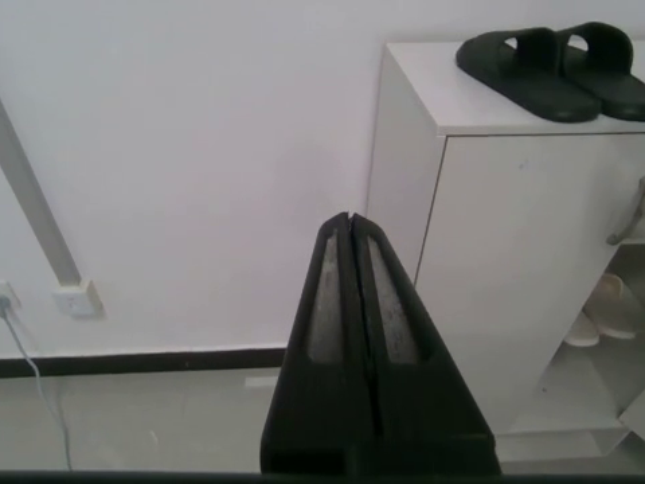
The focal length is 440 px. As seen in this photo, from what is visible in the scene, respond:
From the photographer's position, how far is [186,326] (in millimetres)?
926

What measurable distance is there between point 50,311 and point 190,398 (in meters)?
0.346

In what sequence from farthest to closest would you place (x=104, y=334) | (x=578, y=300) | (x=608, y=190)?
(x=104, y=334), (x=578, y=300), (x=608, y=190)

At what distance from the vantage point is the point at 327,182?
74.1 centimetres

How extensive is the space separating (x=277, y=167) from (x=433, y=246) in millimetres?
331

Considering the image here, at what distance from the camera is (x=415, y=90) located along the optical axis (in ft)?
1.489

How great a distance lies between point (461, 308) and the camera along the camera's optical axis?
0.562m

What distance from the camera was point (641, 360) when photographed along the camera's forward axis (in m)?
0.789

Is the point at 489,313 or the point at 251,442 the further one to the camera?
the point at 251,442

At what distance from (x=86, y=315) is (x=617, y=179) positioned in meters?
0.920

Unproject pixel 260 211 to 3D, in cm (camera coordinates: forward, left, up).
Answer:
(76.4, 11.2, 5.4)

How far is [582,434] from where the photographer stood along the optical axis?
3.265 ft

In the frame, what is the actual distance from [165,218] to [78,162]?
0.525 feet

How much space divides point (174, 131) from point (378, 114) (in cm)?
31.1

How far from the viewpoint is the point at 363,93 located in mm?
655

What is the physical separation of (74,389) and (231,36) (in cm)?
83.8

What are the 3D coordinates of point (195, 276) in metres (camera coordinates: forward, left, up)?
(0.841, 0.249, -0.066)

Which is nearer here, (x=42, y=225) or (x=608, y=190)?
(x=608, y=190)

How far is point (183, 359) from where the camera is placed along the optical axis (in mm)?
973

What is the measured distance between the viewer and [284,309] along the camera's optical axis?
92.4cm

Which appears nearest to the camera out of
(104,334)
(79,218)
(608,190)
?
(608,190)

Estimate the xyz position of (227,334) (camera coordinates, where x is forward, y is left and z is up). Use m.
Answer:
(0.958, 0.212, -0.204)

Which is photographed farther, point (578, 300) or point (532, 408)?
point (532, 408)
